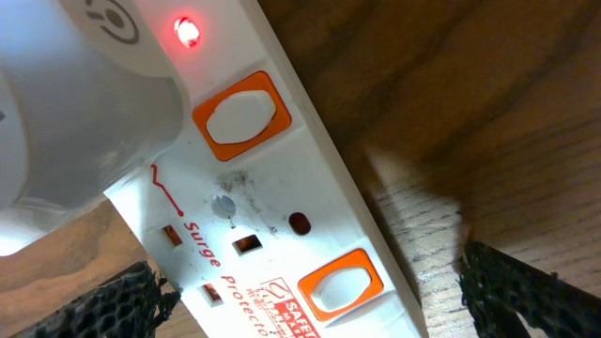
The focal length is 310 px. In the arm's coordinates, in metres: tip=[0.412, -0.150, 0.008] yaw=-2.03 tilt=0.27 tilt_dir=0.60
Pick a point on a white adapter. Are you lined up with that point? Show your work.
White adapter: pixel (65, 112)
Spot straight below the gripper: (296, 279)
Offset right in the image ≈ -0.026 m
Offset up in the image ≈ 0.055 m
Image right, in the arm's axes = (cos(yaw), sin(yaw)) = (cos(-2.03), sin(-2.03)) = (-0.443, -0.896)
Image up, in the arm's axes = (-sin(yaw), cos(yaw)) = (0.896, -0.443)
Move = offset right × image right + offset up × image up = -0.026 × (-0.443, -0.896) + 0.055 × (0.896, -0.443) = (0.061, -0.001) m
Target = tip + move = (0.412, -0.150) + (0.061, -0.001) = (0.473, -0.151) m
Length of the move = √(0.061² + (-0.001)²) = 0.061 m
Lined up (within 0.02 m)? 0.061 ≥ 0.02, so no
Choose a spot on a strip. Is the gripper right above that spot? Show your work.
Strip: pixel (272, 216)
Spot straight below the gripper: (296, 279)
Offset right in the image ≈ -0.004 m
Offset up in the image ≈ 0.025 m
Image right, in the arm's axes = (cos(yaw), sin(yaw)) = (cos(-2.03), sin(-2.03)) = (-0.443, -0.896)
Image up, in the arm's axes = (-sin(yaw), cos(yaw)) = (0.896, -0.443)
Move = offset right × image right + offset up × image up = -0.004 × (-0.443, -0.896) + 0.025 × (0.896, -0.443) = (0.024, -0.007) m
Target = tip + move = (0.412, -0.150) + (0.024, -0.007) = (0.436, -0.157) m
Length of the move = √(0.024² + (-0.007)²) = 0.025 m
Lined up (within 0.02 m)? 0.025 ≥ 0.02, so no
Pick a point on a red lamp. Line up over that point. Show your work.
Red lamp: pixel (188, 30)
Spot straight below the gripper: (296, 279)
Offset right in the image ≈ -0.023 m
Offset up in the image ≈ 0.070 m
Image right, in the arm's axes = (cos(yaw), sin(yaw)) = (cos(-2.03), sin(-2.03)) = (-0.443, -0.896)
Image up, in the arm's axes = (-sin(yaw), cos(yaw)) = (0.896, -0.443)
Move = offset right × image right + offset up × image up = -0.023 × (-0.443, -0.896) + 0.070 × (0.896, -0.443) = (0.073, -0.010) m
Target = tip + move = (0.412, -0.150) + (0.073, -0.010) = (0.485, -0.160) m
Length of the move = √(0.073² + (-0.010)²) = 0.074 m
Lined up already (within 0.02 m)? 0.074 ≥ 0.02, so no
